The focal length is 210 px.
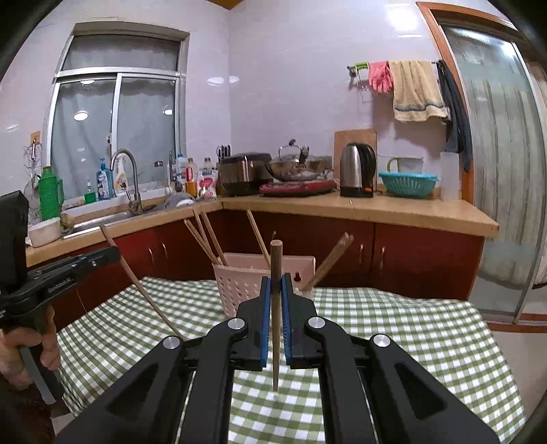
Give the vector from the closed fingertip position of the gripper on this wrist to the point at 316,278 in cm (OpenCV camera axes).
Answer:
(6.1, 3.6, 18.2)

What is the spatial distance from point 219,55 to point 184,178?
1.28 metres

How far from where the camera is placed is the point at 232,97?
1.55 m

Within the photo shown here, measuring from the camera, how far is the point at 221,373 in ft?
0.17

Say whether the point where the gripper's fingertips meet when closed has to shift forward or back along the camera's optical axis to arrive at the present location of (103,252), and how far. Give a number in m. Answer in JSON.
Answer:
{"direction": "forward", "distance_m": 0.039}

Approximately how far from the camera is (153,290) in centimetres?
54.9

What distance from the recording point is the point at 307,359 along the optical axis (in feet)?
0.21

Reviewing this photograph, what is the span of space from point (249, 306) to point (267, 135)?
151.8 centimetres

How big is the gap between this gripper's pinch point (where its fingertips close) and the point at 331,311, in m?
0.36

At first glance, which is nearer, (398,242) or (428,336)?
(428,336)

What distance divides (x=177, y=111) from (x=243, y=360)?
1.80 m

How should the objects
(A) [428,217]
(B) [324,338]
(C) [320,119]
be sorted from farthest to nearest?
(C) [320,119], (A) [428,217], (B) [324,338]

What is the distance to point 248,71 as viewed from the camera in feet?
4.49

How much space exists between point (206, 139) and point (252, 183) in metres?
0.74

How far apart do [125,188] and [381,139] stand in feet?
5.16

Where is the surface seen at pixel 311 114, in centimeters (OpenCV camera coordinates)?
(23.0, -73.6, 117.4)

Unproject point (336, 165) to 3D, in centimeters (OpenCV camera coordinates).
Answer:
(35.1, -37.2, 112.8)

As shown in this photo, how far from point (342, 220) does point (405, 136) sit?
697 mm

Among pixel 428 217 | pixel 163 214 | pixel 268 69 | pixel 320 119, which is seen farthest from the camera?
pixel 268 69

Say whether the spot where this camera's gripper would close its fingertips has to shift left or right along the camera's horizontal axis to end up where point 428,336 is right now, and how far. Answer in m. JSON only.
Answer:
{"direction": "right", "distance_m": 0.299}

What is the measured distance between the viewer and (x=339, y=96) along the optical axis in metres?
1.03

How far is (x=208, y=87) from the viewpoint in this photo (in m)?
1.40

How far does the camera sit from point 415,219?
48.9cm

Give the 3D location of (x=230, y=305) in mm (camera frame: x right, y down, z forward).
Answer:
(-88, 149, 391)

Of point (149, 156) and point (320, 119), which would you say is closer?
point (320, 119)

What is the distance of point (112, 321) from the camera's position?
1.243 feet

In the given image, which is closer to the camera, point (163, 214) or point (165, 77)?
point (163, 214)
